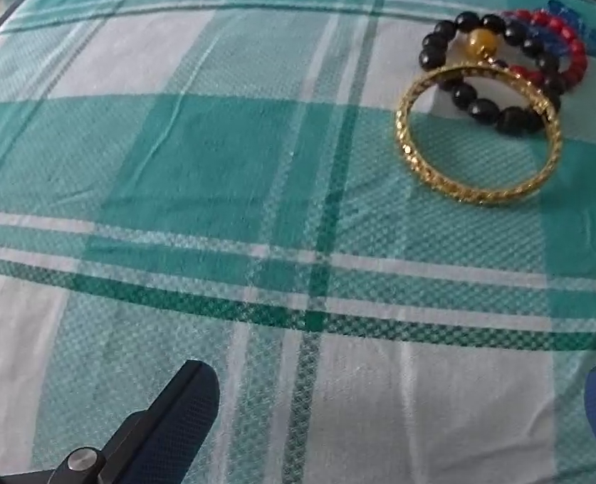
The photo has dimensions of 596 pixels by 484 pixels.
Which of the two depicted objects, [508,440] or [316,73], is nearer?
[508,440]

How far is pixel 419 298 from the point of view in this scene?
0.137m

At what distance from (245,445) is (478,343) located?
78 mm

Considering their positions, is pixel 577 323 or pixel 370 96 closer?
pixel 577 323

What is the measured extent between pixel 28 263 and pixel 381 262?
14.0 cm

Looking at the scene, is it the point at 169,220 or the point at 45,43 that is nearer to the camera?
the point at 169,220

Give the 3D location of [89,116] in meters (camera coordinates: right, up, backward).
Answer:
(-0.106, 0.060, -0.195)

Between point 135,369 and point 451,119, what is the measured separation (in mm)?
156

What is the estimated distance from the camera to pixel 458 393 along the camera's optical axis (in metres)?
0.120

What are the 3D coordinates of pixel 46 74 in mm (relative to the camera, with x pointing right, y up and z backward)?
(-156, 96, -219)

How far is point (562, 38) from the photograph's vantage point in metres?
0.192

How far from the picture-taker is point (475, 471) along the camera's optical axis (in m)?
0.108

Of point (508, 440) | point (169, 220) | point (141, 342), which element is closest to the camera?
point (508, 440)

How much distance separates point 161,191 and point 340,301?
0.271ft

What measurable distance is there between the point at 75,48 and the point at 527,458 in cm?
30.3

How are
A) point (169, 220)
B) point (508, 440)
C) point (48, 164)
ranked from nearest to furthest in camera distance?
point (508, 440)
point (169, 220)
point (48, 164)

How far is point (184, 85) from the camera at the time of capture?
0.197 metres

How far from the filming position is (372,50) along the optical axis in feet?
0.657

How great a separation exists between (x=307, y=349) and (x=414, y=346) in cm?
3.3

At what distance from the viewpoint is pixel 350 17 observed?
0.712ft

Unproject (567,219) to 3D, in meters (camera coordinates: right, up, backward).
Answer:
(0.102, 0.009, -0.145)

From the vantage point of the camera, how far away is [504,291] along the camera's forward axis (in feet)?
0.441

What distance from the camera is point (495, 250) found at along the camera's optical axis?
5.59 inches
